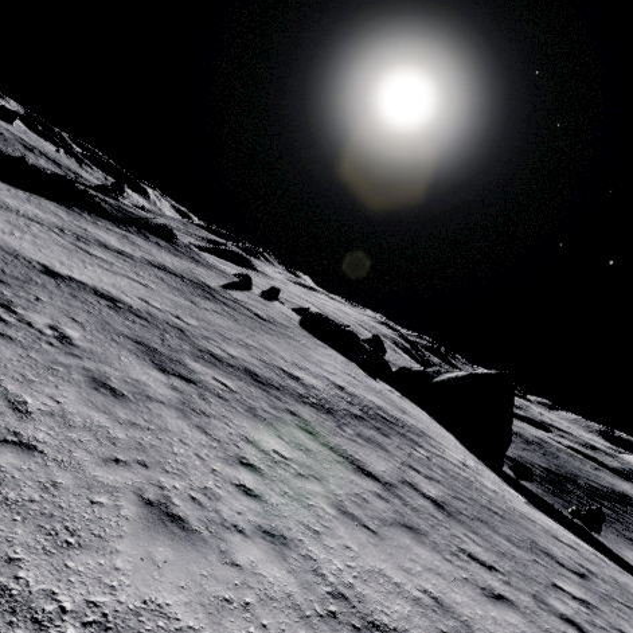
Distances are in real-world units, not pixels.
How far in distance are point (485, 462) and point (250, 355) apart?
15.7m

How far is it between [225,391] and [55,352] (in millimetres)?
4442

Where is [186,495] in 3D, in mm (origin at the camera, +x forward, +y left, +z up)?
(7031, 2048, -2850)

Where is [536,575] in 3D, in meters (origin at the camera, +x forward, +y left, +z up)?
(10.47, -5.50, -6.47)

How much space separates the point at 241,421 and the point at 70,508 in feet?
18.4

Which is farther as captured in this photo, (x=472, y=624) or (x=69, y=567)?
(x=472, y=624)

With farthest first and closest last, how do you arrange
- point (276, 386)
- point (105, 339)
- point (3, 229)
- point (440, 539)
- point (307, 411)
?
point (3, 229) > point (276, 386) > point (307, 411) > point (105, 339) > point (440, 539)

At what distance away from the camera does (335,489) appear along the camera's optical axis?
389 inches

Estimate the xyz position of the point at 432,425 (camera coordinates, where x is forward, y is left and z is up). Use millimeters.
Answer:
(26159, -7174, -6734)

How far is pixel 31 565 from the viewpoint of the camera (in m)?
4.65

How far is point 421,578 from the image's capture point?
26.1 ft

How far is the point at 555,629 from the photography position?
838cm

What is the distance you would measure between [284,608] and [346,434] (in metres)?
8.68

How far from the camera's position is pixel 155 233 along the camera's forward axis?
45675mm

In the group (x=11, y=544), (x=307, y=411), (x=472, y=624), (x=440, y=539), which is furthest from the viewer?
(x=307, y=411)

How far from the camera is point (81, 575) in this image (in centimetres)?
479

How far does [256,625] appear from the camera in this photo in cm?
521

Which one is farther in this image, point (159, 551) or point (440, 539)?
point (440, 539)

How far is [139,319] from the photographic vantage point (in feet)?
51.6

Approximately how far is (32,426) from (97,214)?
37.8 meters

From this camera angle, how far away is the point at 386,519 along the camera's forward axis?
963 centimetres

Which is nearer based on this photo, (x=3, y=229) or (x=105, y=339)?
(x=105, y=339)

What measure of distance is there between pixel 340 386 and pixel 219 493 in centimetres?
1434
